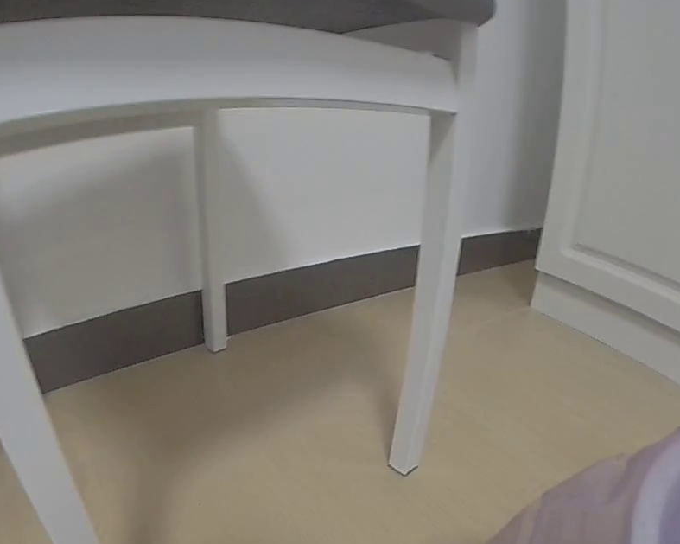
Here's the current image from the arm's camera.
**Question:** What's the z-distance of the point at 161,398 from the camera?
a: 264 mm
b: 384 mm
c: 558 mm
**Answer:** c: 558 mm

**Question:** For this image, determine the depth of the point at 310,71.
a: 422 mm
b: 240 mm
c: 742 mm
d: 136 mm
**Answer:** b: 240 mm

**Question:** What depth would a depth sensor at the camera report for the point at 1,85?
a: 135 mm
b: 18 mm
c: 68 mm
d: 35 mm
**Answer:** a: 135 mm

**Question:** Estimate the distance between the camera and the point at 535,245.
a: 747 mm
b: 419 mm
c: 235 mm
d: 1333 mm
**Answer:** d: 1333 mm

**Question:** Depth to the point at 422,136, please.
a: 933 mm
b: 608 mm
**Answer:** a: 933 mm

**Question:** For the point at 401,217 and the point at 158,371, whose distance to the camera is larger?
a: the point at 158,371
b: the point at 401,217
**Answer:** b: the point at 401,217

